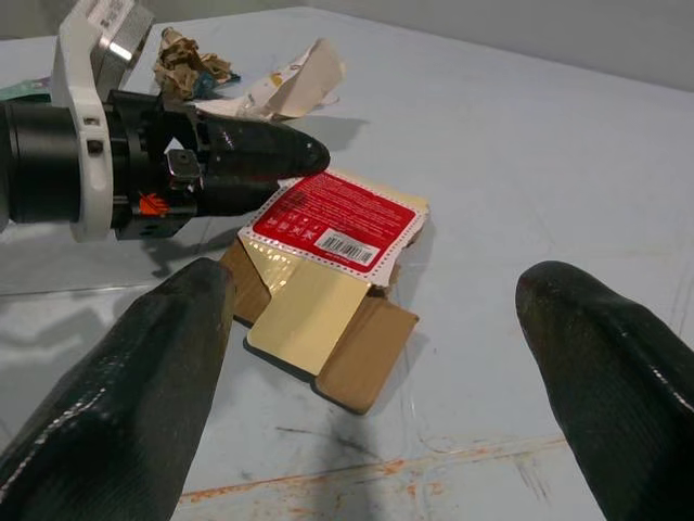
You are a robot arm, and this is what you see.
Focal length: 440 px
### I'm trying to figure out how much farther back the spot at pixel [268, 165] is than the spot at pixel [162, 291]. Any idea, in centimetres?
13.0

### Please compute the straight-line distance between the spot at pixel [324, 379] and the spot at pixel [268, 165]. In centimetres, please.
10.2

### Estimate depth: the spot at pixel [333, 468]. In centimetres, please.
16.7

